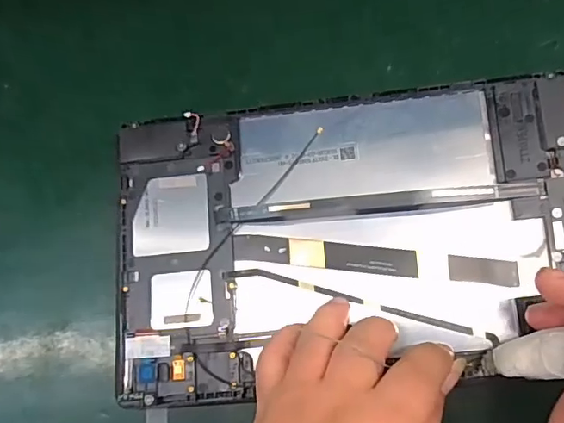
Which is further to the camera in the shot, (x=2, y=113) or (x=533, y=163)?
(x=2, y=113)

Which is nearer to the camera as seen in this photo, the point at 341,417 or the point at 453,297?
the point at 341,417

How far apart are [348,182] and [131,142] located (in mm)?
119

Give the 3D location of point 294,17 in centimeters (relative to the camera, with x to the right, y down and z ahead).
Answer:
(1.1, -12.0, 33.1)

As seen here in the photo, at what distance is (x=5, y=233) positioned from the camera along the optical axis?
327mm

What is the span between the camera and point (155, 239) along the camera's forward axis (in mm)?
281

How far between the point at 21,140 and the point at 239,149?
0.474ft

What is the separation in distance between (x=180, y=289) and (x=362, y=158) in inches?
4.59

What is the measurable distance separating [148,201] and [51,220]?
7.9 centimetres

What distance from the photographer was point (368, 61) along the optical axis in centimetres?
30.9

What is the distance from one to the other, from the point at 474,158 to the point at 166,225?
0.538 ft

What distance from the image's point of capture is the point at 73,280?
318 mm

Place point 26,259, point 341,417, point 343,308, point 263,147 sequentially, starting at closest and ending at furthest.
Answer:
point 341,417, point 343,308, point 263,147, point 26,259

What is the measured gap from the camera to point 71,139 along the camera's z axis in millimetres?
337

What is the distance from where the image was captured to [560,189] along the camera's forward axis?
0.785 ft

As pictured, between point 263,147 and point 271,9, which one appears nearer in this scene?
point 263,147

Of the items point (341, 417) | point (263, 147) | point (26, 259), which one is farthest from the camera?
point (26, 259)

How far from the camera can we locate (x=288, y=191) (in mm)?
268

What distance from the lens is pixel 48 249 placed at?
32.4 cm

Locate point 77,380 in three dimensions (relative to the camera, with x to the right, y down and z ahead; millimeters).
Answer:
(-112, 95, 296)

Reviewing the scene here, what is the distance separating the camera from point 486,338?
23.3 centimetres

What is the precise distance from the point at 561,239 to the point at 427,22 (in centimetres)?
15.1

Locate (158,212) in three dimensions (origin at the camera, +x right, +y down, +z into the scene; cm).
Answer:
(-6.3, 0.1, 28.3)
